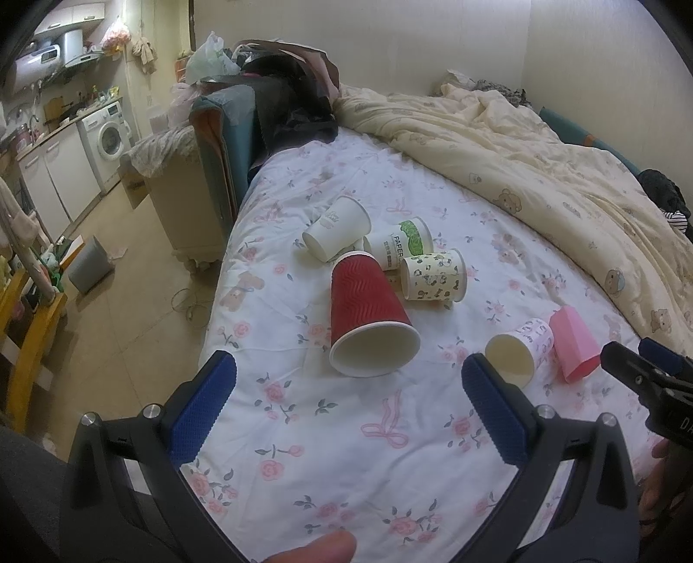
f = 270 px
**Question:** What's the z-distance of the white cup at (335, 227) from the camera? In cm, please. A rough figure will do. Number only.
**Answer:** 35

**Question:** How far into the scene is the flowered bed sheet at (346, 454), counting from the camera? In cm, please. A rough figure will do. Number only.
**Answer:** 21

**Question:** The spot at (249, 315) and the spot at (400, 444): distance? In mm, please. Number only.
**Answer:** 214

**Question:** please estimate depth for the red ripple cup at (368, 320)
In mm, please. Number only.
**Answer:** 224

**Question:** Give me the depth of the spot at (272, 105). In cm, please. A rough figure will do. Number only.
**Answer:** 60

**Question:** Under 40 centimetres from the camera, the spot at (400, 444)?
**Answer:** yep

